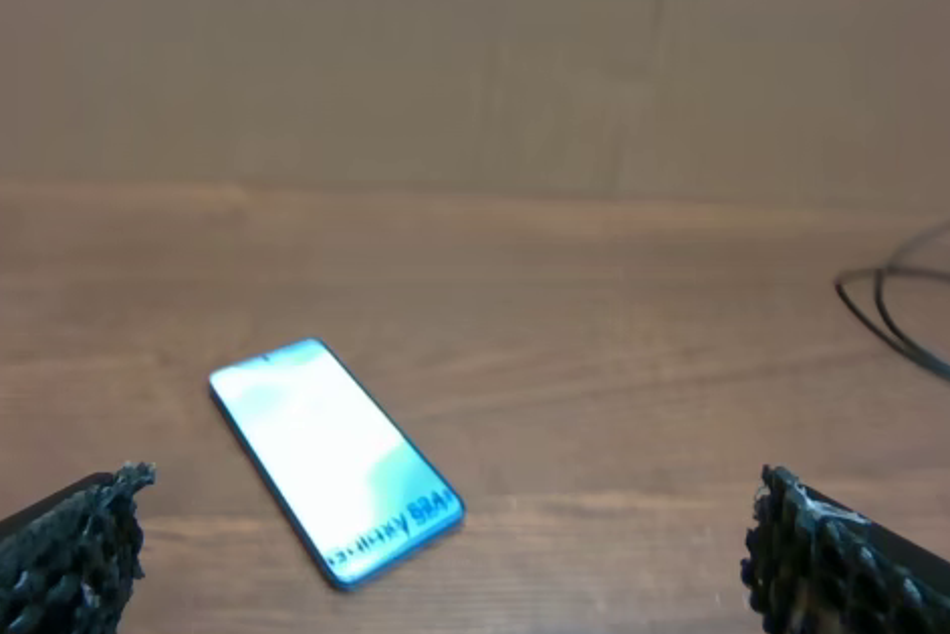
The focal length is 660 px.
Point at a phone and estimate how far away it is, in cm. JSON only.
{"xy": [368, 501], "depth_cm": 32.2}
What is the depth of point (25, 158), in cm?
57.7
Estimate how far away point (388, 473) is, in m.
0.338
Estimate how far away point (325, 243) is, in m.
0.541
